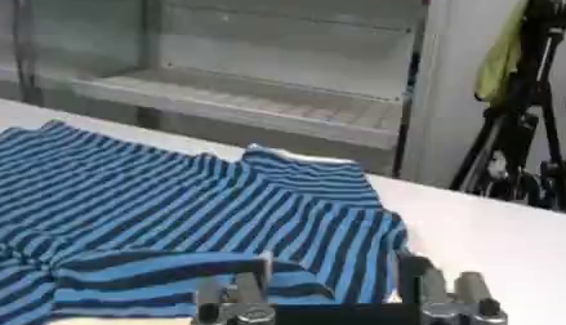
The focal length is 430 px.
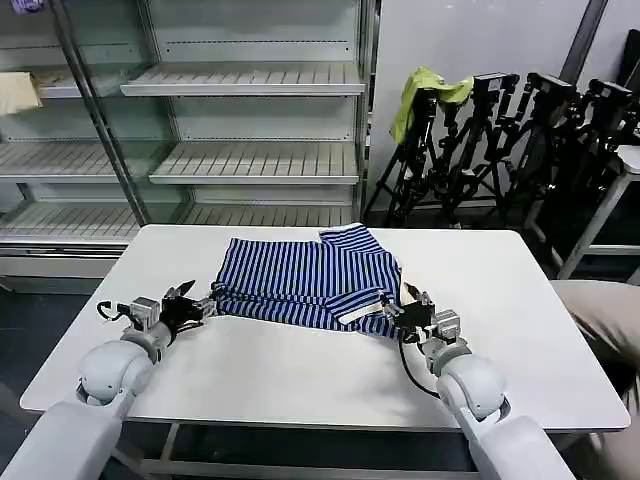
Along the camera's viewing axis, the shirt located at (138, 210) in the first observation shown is 39 cm out.
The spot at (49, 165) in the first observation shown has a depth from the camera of 47 cm.
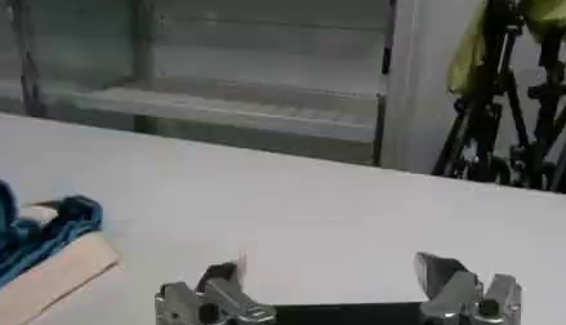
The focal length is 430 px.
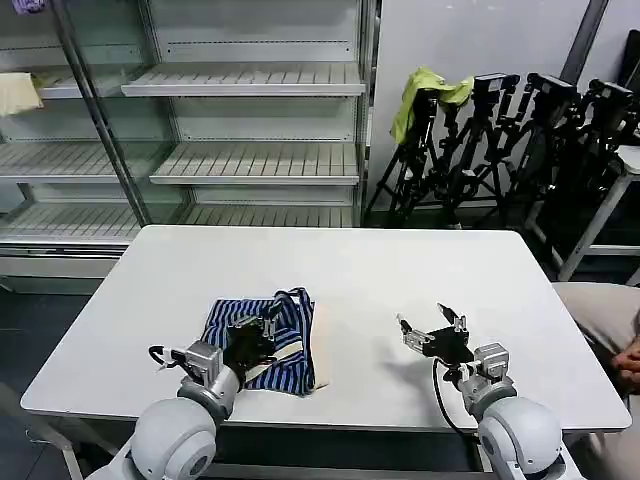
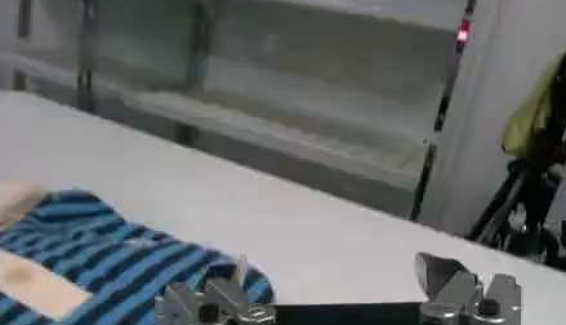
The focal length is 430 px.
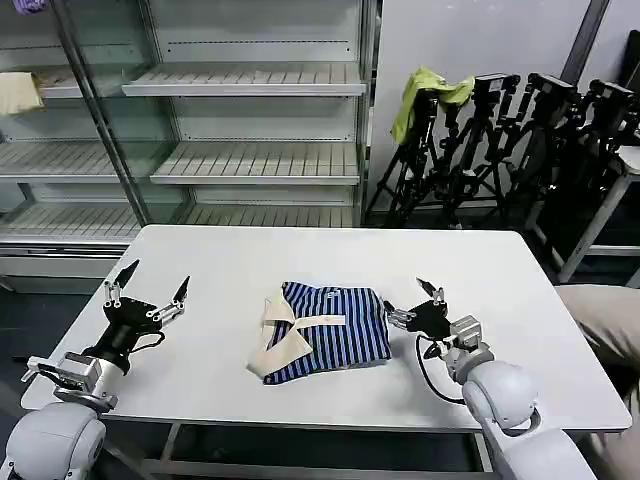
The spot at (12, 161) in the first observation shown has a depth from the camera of 48 cm.
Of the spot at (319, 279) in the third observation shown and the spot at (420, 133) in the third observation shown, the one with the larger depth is the spot at (420, 133) in the third observation shown.
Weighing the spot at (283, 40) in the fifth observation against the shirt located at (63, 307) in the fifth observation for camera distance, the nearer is the shirt located at (63, 307) in the fifth observation.
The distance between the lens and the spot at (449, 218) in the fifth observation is 138 cm.
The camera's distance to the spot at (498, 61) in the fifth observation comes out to 126 cm.
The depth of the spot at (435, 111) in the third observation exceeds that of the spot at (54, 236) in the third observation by 101 cm.
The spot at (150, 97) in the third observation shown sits 132 cm from the camera.
